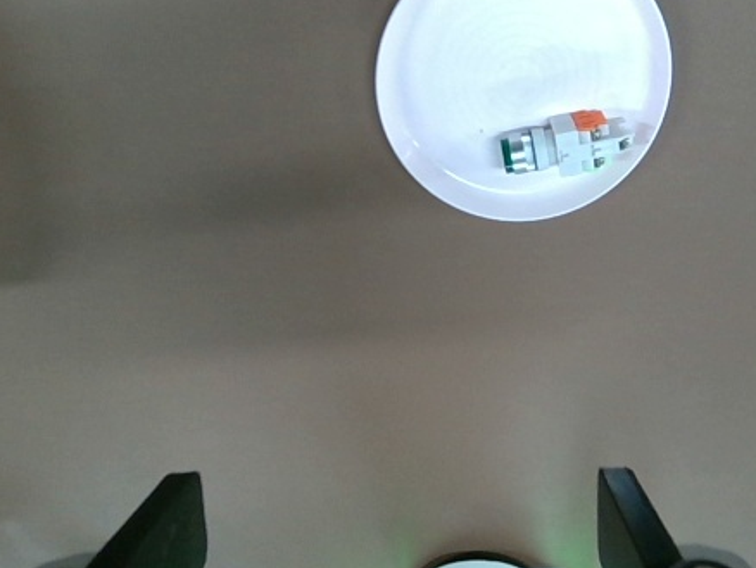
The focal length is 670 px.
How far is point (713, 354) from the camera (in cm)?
53.2
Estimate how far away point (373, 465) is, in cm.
59.5
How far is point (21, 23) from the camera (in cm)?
42.6
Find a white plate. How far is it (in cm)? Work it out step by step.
Location: (529, 25)
Edge pixels: (377, 75), (670, 75)
Apparent size = 670 − 377 = 293 px
Real size ≈ 18.5 cm
Depth = focal length × real size ÷ apparent size = 670 × 18.5 ÷ 293 = 42.3 cm
